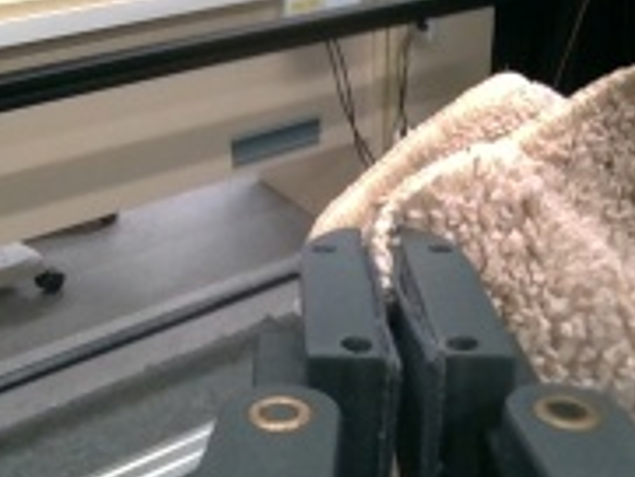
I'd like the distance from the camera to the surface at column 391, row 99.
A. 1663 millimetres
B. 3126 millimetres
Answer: A
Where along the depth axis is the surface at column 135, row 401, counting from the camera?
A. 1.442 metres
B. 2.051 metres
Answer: A
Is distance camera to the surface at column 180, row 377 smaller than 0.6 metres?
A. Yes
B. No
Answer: B
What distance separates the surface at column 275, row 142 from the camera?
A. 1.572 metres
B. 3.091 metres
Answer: A
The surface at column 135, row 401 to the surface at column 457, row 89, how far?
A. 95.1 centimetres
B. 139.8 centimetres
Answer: A
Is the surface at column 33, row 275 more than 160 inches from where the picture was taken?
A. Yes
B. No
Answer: B
